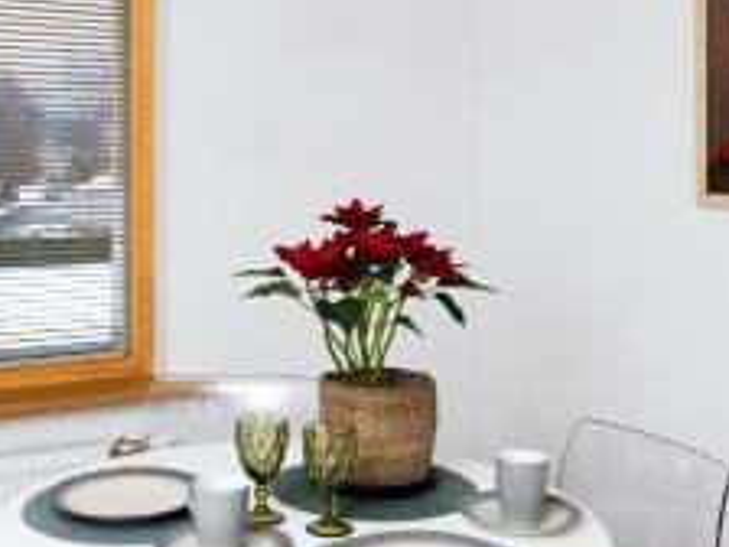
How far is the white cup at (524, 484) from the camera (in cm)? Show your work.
Edge pixels: (521, 448), (521, 528)
Physical size ~ 13.7 cm
Size in the image = 528 - 448 = 80 px
Focal length ~ 1110 px
Depth = focal length * physical size / size in the image = 1110 * 13.7 / 80 = 190.1 cm
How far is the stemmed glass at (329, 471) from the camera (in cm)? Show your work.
Edge pixels: (329, 423), (329, 537)
Physical size ~ 19.3 cm
Size in the image = 537 - 423 = 114 px
Depth = focal length * physical size / size in the image = 1110 * 19.3 / 114 = 187.9 cm
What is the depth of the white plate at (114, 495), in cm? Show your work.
Edge pixels: (52, 500), (191, 490)
Physical size ~ 25.6 cm
Size in the image = sqrt((191 - 52)**2 + (500 - 490)**2) = 139 px
Depth = focal length * physical size / size in the image = 1110 * 25.6 / 139 = 204.4 cm
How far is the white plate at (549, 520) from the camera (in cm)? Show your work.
Edge pixels: (462, 511), (582, 516)
Physical size ~ 21.2 cm
Size in the image = sqrt((582 - 462)**2 + (516 - 511)**2) = 120 px
Depth = focal length * physical size / size in the image = 1110 * 21.2 / 120 = 196.1 cm
